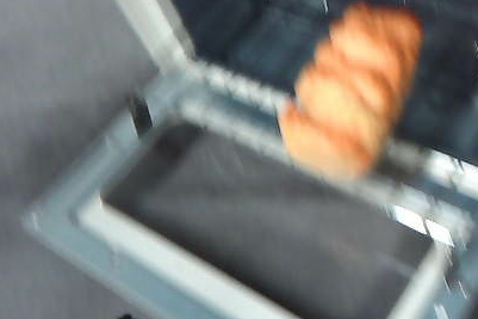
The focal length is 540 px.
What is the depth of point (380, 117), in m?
0.288
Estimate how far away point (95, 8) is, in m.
0.559
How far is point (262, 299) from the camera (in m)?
0.367
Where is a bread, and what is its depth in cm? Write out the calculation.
Position in the image: (351, 89)
Edges: (313, 170), (391, 7)
Apparent span = sqrt((391 - 313)**2 + (170 - 7)**2) = 181 px
Physical span ~ 10.3 cm
Depth = focal length * physical span / apparent span = 540 * 10.3 / 181 = 30.7 cm
